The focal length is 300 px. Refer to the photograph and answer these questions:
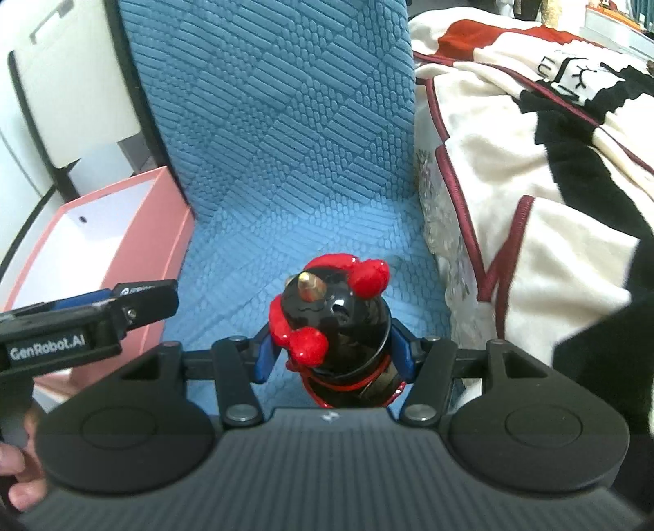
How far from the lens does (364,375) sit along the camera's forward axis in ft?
0.381

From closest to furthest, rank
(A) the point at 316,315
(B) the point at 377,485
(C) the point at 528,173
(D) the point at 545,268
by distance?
(B) the point at 377,485
(A) the point at 316,315
(D) the point at 545,268
(C) the point at 528,173

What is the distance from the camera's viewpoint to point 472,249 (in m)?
0.228

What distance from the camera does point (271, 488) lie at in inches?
1.45

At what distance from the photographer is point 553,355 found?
0.408 feet

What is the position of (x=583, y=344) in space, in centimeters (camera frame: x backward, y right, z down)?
(-11.2, 13.2, 4.7)

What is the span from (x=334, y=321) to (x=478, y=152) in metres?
0.200

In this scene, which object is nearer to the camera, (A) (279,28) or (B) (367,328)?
(B) (367,328)

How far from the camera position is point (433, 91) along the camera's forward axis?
307mm

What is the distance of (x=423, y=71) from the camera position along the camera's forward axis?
321 millimetres

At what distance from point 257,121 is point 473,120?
269 millimetres

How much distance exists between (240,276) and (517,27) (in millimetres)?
653

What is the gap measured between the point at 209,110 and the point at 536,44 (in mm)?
453

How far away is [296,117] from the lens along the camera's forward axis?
365mm

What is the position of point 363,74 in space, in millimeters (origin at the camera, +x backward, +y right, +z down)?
(-320, 38, -219)

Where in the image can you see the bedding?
(510,163)

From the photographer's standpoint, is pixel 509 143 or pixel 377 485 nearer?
pixel 377 485

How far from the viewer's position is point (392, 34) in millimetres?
277
